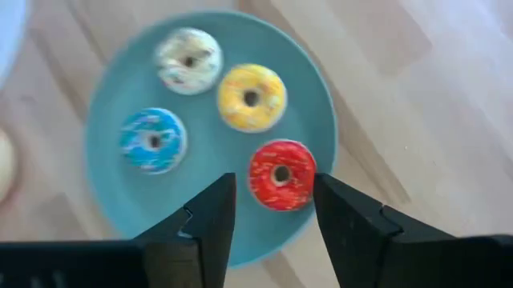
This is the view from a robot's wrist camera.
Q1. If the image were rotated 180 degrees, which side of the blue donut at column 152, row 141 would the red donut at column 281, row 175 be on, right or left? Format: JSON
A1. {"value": "left"}

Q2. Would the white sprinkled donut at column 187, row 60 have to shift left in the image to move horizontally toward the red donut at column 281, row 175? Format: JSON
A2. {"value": "no"}

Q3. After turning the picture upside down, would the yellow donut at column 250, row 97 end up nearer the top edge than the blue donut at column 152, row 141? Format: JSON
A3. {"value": "no"}

